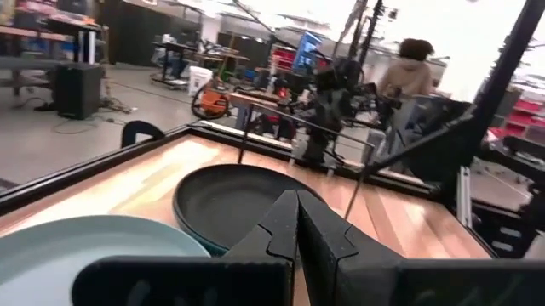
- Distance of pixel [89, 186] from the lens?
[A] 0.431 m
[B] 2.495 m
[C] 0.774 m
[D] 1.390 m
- A
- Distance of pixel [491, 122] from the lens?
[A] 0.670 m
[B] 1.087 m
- A
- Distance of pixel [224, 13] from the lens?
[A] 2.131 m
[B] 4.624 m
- B
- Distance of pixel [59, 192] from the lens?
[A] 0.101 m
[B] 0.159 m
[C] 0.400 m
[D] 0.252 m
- C
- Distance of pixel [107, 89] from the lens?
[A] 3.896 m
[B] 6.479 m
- A
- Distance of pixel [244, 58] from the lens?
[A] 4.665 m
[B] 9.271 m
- A
